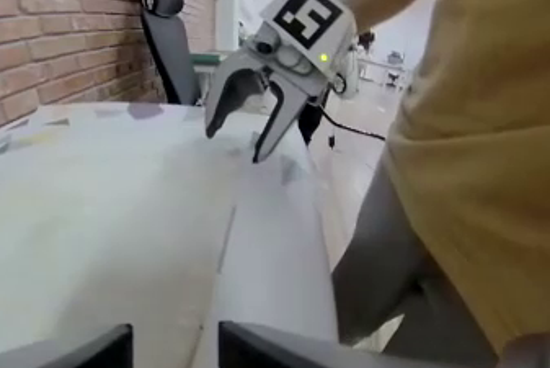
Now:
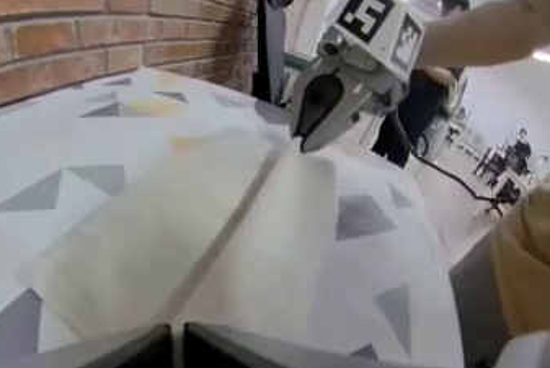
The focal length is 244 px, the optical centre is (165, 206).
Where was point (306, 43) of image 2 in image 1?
[224, 39]
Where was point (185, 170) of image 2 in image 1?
[40, 177]
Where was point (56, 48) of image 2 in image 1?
out of view
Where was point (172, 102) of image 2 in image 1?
[55, 128]
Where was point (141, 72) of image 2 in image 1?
[38, 111]
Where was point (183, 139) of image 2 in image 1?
[49, 155]
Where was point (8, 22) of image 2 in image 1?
out of view
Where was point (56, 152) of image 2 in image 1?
out of view
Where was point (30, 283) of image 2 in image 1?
out of view
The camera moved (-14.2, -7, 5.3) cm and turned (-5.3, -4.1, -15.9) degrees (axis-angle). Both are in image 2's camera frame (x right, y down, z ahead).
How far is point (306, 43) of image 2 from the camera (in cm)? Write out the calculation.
In image 1: (224, 39)
Lens distortion: too large to triangulate
Estimated depth ≈ 201.0 cm
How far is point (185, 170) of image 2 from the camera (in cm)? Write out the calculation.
In image 1: (40, 177)
Lens distortion: too large to triangulate
Estimated depth ≈ 25.0 cm
